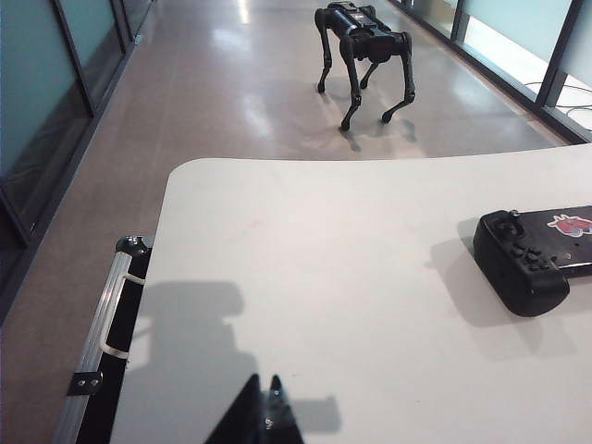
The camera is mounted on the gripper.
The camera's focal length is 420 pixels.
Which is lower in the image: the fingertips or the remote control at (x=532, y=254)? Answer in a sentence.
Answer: The fingertips are lower in the image.
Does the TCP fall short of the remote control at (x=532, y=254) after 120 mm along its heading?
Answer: yes
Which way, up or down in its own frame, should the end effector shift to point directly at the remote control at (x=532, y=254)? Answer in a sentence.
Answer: To aim directly at the remote control at (x=532, y=254), the end effector must shift, in its own frame, down.
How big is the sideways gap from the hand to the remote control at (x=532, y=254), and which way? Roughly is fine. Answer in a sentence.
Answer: For the fingers to line up with the remote control at (x=532, y=254), the hand should shift 0.20 m right.
